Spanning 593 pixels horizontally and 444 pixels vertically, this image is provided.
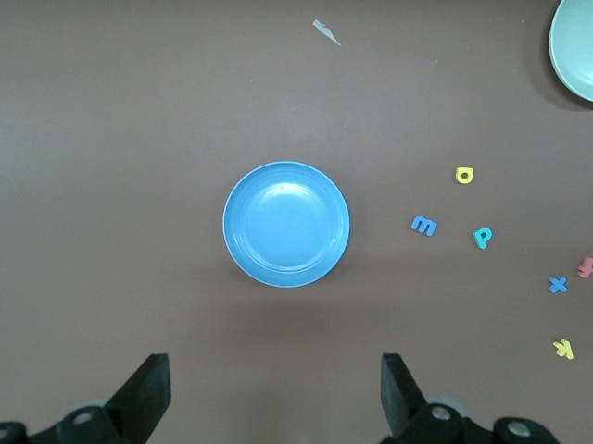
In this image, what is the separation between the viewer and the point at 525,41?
53.9cm

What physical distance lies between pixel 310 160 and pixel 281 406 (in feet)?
1.389

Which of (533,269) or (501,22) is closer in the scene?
(501,22)

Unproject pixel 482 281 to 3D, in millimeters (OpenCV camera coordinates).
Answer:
(299, 91, 583)

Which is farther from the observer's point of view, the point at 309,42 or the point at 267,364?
the point at 267,364

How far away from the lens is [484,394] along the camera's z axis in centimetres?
60.4

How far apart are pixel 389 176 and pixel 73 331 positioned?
59.7cm

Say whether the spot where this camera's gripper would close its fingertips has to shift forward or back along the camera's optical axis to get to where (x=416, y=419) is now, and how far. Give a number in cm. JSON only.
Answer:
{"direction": "back", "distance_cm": 6.0}

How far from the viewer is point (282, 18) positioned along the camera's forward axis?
21.56 inches

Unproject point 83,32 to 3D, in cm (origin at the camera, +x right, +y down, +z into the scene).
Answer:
(-33.9, -30.4, 55.9)

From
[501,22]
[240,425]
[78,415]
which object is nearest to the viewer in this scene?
[78,415]

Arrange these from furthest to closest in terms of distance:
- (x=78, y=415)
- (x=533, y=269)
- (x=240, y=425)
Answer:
(x=240, y=425)
(x=533, y=269)
(x=78, y=415)

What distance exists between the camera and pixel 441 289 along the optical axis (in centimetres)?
58.7

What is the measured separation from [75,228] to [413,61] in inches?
23.98

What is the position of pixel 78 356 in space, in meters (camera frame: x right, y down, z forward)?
(-0.386, 0.229, 0.622)

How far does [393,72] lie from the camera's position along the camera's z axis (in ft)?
1.808

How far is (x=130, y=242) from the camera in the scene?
1.953 ft

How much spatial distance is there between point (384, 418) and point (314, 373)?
145 millimetres

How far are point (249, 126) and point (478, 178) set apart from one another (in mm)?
371

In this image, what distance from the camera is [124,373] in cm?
62.2

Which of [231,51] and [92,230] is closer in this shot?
[231,51]

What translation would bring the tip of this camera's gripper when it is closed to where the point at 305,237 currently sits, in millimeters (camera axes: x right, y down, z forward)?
(20, -44, 411)

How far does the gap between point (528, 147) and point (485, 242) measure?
0.163 m

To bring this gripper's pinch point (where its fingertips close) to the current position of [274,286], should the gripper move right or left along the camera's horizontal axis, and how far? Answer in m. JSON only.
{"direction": "left", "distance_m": 0.029}

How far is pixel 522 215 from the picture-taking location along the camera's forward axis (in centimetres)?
56.9

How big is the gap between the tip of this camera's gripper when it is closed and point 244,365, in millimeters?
490

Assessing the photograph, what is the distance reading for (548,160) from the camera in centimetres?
55.8
